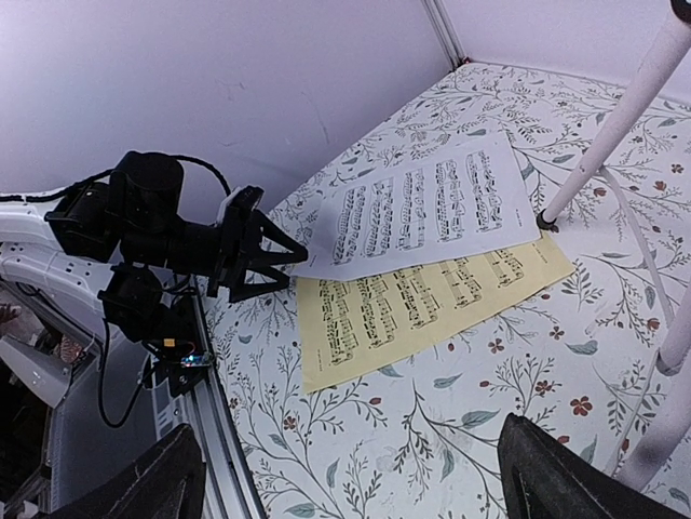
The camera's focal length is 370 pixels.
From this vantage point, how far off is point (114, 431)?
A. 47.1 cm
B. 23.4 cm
A
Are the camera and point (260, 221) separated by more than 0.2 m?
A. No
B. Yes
B
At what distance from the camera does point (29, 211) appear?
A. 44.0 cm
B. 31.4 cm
B
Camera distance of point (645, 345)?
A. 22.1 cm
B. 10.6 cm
A
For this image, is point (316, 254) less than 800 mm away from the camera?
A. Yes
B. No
A
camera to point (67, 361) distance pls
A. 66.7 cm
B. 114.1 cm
A
